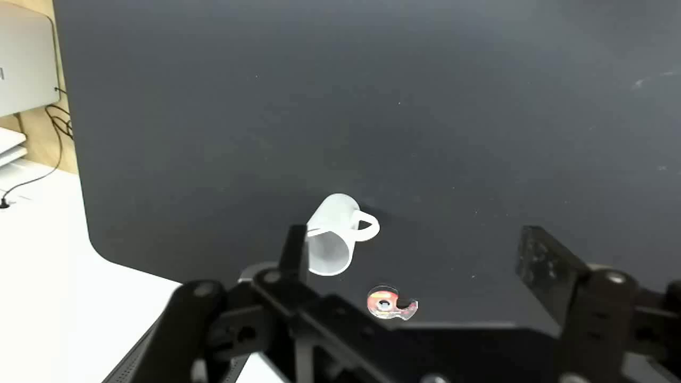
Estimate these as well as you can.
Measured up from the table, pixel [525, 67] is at 0.00 meters.
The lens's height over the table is 0.59 meters.
